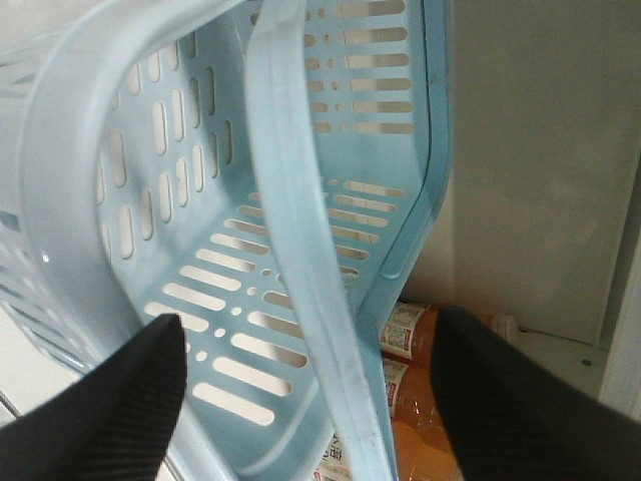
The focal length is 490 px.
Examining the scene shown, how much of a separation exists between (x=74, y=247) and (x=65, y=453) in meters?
0.057

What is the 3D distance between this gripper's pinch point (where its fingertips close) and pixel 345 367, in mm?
14

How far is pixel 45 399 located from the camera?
285mm

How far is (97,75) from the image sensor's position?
4.18 inches

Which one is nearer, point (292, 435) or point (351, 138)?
point (292, 435)

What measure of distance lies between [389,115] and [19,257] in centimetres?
26.1

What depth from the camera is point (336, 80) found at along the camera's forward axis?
14.05 inches

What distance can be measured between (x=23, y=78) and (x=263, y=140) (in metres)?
0.098

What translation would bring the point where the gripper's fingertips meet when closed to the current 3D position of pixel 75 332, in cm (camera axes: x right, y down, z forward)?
(-5.9, -0.2, 0.5)

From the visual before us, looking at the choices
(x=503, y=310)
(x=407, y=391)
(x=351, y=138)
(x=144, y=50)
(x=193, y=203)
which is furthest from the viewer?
(x=503, y=310)

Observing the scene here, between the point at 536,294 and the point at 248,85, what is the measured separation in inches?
21.73

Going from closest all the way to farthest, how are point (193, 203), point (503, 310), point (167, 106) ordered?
point (167, 106), point (193, 203), point (503, 310)

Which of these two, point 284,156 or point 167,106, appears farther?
point 167,106

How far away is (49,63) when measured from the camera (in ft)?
0.357

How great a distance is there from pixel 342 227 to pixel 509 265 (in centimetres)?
31.3

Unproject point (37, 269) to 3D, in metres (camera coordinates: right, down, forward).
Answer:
(-0.062, 0.011, 0.115)

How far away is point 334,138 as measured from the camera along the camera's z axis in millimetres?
378

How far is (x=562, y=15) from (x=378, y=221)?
0.237 m

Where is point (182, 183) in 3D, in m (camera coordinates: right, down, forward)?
(-0.083, -0.024, 0.328)

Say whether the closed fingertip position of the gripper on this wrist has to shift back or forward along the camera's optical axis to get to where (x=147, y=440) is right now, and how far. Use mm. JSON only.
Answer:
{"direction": "back", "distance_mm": 28}

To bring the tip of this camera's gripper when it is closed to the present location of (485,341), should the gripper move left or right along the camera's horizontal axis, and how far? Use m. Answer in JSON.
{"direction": "right", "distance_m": 0.035}

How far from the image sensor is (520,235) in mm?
534

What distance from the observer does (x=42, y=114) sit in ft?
0.346

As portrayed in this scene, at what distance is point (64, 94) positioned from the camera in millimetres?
105

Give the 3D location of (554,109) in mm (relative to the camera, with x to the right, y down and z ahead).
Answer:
(219, -98, 443)

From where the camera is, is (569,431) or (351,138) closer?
(569,431)

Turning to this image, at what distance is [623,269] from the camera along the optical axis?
49.5 cm
